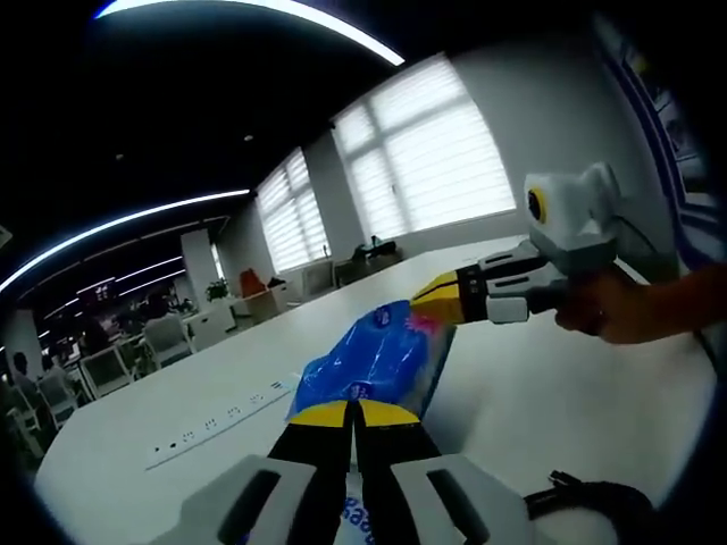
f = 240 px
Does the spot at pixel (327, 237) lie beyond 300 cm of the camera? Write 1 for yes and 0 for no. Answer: 1
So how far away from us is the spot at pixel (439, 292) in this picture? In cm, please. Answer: Its depth is about 19.1 cm.
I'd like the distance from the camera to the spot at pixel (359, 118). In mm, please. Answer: Close to 2502 mm.
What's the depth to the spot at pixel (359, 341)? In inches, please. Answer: Roughly 7.3 in.
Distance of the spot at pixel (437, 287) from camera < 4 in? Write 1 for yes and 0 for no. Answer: 0
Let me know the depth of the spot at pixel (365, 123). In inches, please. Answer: Roughly 97.5 in.
